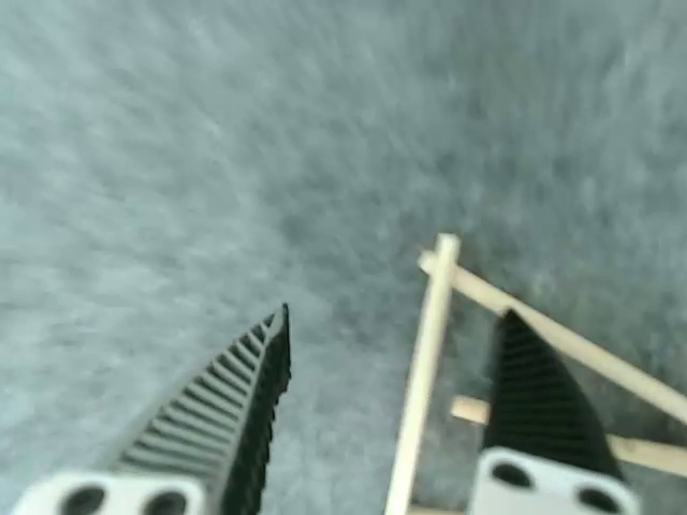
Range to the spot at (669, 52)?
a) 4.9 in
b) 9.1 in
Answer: a
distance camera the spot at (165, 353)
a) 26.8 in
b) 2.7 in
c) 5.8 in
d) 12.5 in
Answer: c
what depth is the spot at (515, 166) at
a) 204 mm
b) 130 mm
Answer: b
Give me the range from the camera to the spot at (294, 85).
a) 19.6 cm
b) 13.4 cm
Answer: b
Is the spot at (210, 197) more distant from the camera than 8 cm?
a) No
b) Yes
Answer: b
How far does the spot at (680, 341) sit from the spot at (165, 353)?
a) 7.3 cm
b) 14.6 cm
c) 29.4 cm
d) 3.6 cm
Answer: b
